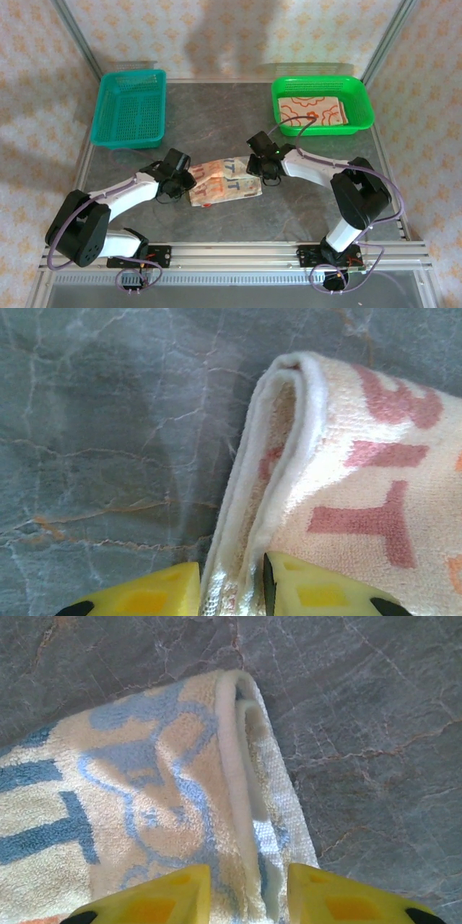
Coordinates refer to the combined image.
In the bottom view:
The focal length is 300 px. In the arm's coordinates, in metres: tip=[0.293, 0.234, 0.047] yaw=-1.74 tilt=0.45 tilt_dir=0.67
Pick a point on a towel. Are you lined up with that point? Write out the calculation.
Towel: at (153, 791)
Spot straight below the gripper: (249, 877)
Gap right in the image: about -0.039 m
Gap up in the image: about 0.024 m
Image right, in the arm's axes = (cos(yaw), sin(yaw)) = (cos(-1.74), sin(-1.74)) = (-0.168, -0.986)
Image up, in the arm's axes = (-sin(yaw), cos(yaw)) = (0.986, -0.168)
Move = gap right * image right + gap up * image up = -0.039 * (-0.168, -0.986) + 0.024 * (0.986, -0.168) = (0.030, 0.034) m
Target = tip + move = (0.293, 0.234) + (0.030, 0.034) = (0.323, 0.268) m
Distance to move = sqrt(0.030^2 + 0.034^2) = 0.045 m
Lined up (within 0.02 m)? 0.045 >= 0.02, so no
